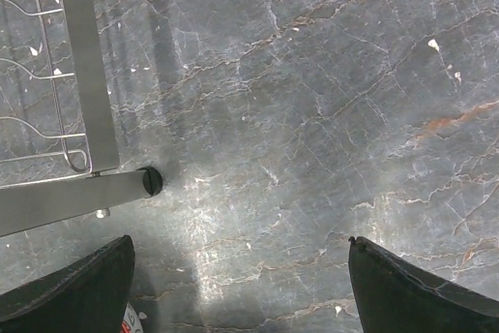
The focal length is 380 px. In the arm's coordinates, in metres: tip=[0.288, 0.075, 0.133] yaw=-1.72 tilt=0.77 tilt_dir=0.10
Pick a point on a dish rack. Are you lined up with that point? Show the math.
Dish rack: at (26, 145)
Going straight down, the gripper lands at: (281, 206)
Gap right in the image: about -0.208 m
Gap up in the image: about 0.044 m
Image right, in the arm's axes = (cos(yaw), sin(yaw)) = (cos(-1.72), sin(-1.72)) = (-0.149, -0.989)
Image up, in the arm's axes = (-sin(yaw), cos(yaw)) = (0.989, -0.149)
Move = gap right * image right + gap up * image up = -0.208 * (-0.149, -0.989) + 0.044 * (0.989, -0.149) = (0.075, 0.199) m
Goal = tip + move = (0.288, 0.075) + (0.075, 0.199) = (0.363, 0.274) m
Distance to move = sqrt(0.075^2 + 0.199^2) = 0.213 m
Lined up (within 0.02 m)? 0.213 >= 0.02, so no
